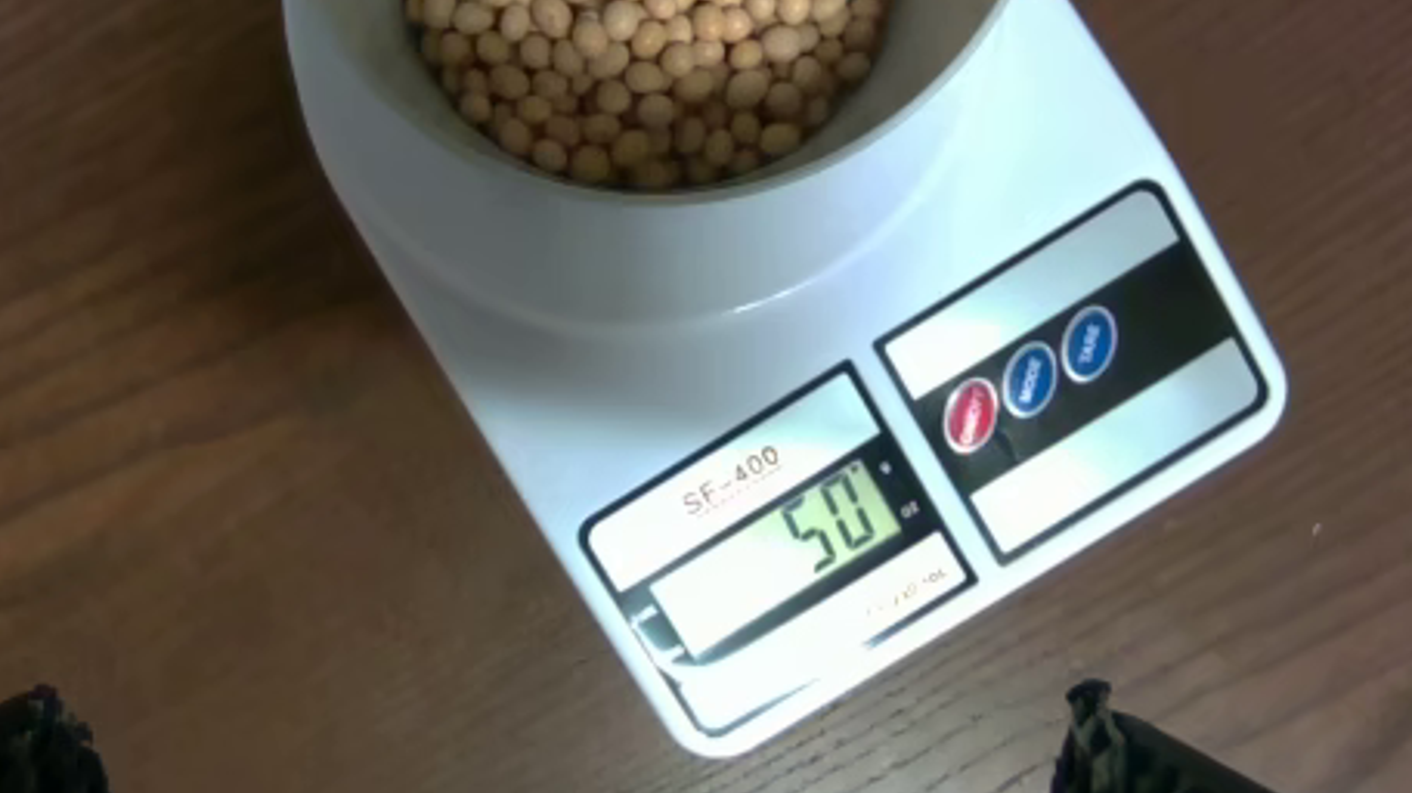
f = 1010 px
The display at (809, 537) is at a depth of 21 centimetres.
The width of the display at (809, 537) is 2 centimetres.
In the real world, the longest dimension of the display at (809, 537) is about 5 centimetres.
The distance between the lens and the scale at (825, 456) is 21 centimetres.
